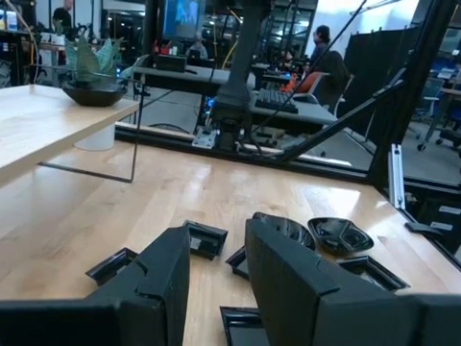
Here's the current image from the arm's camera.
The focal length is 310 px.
Query: Give the up/down error between the gripper's forward axis and the black plate near (343, 239), measured in the wrist camera view. I need it in centimetres. Round it. Leave out the unit. Count up as positive.
Result: -18
Query: Left or right of the gripper: the glossy black dish near (98, 272)?
Result: left
Query: Determine if the black plate near (343, 239) is positioned left of the end effector.
Result: nope
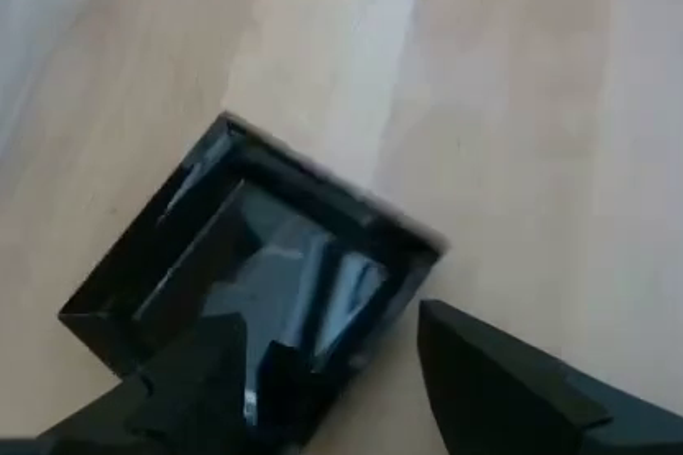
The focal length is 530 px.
Query: Left or right of the gripper: the large square glossy black plate near (201, 247)?
Result: left
